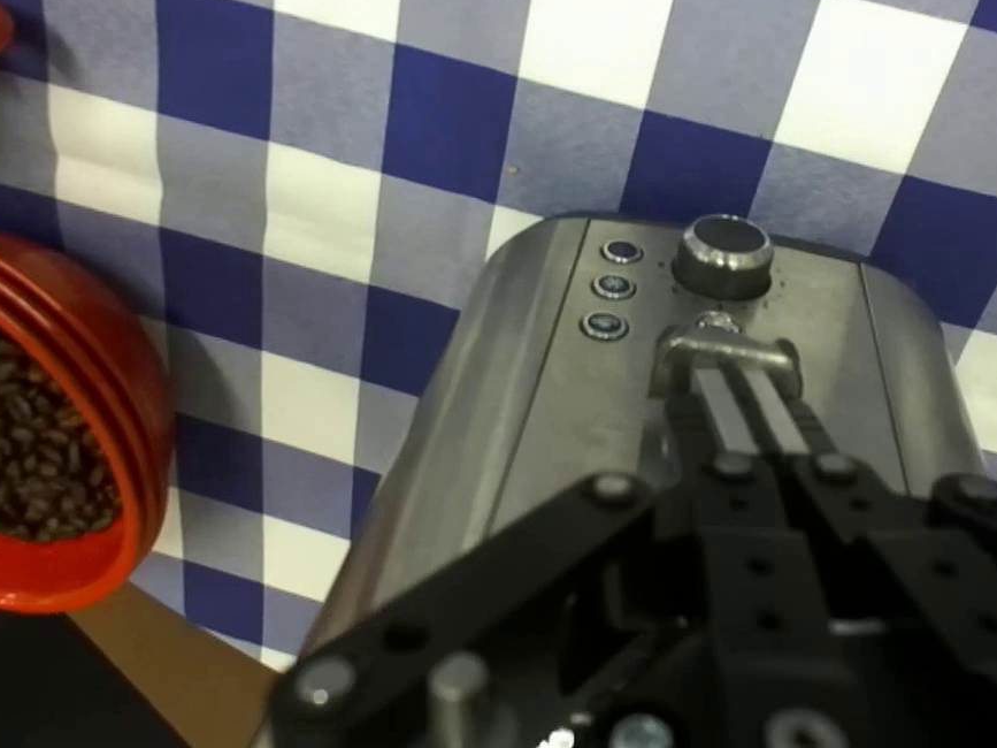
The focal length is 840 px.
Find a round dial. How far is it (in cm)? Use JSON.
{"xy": [723, 259], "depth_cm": 21.9}
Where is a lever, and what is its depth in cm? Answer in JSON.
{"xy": [727, 352], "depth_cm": 18.4}
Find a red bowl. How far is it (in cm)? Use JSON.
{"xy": [106, 335], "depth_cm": 28.5}
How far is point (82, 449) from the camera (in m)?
0.325
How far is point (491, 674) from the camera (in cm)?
8.9
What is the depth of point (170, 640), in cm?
74.1
